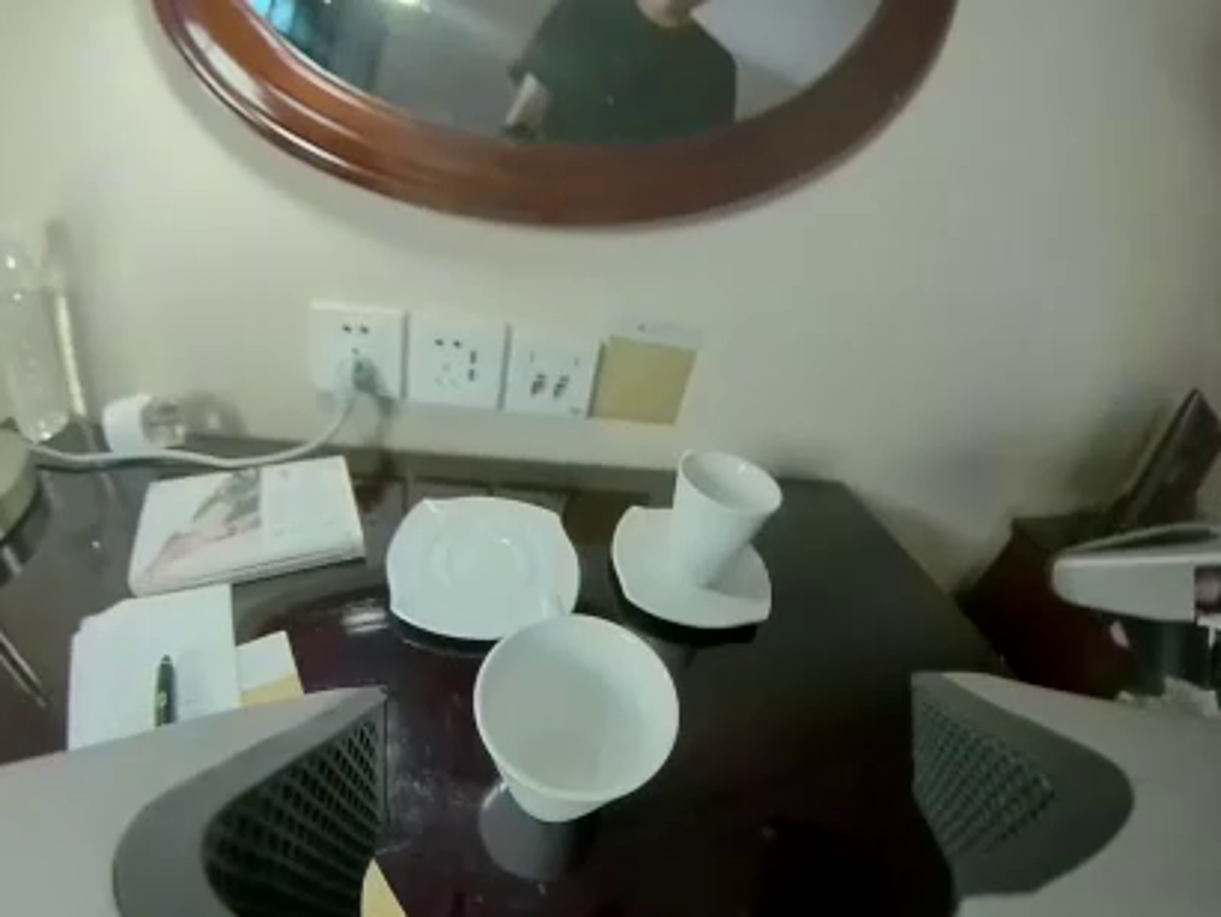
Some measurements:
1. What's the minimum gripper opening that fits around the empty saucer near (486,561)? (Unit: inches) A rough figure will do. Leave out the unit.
6
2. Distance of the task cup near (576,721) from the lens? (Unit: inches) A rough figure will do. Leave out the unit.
8
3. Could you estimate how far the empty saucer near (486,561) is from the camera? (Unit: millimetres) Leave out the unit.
330
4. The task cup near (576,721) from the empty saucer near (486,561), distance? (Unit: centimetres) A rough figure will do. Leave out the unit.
16
